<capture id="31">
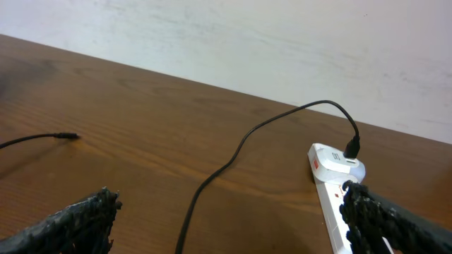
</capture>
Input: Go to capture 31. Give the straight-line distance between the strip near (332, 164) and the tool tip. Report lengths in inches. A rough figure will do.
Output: 11 inches
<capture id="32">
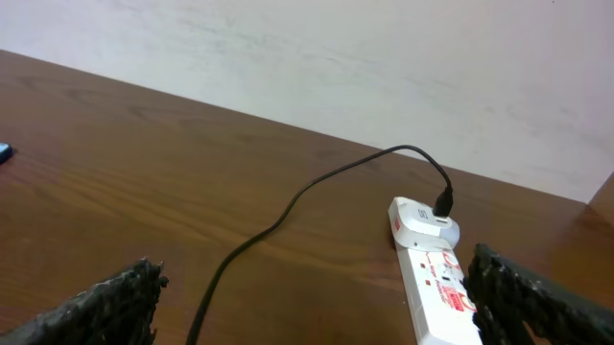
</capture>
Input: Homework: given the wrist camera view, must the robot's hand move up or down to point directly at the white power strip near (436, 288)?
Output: down
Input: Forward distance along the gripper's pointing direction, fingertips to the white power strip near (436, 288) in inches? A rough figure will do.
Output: 6 inches
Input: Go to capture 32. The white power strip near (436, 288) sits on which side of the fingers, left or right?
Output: right
